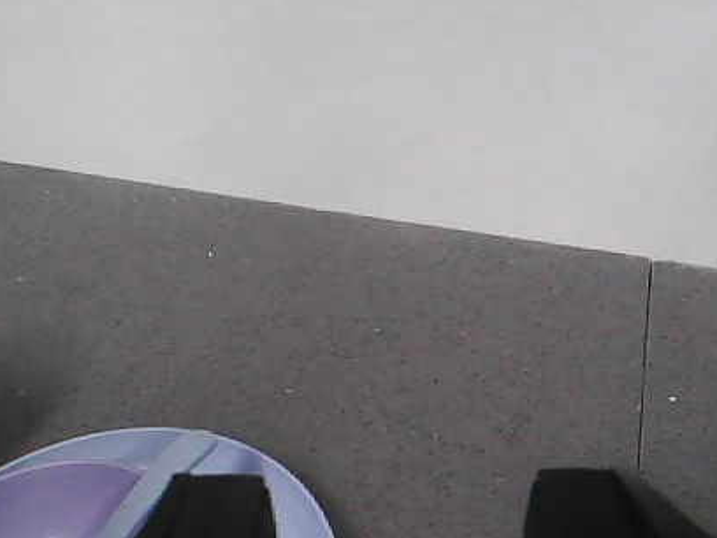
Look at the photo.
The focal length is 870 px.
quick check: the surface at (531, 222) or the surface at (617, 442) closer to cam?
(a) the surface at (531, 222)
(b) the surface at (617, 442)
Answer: b
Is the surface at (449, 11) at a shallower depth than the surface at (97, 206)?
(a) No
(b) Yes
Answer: b
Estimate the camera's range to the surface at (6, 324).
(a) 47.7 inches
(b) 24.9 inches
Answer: b
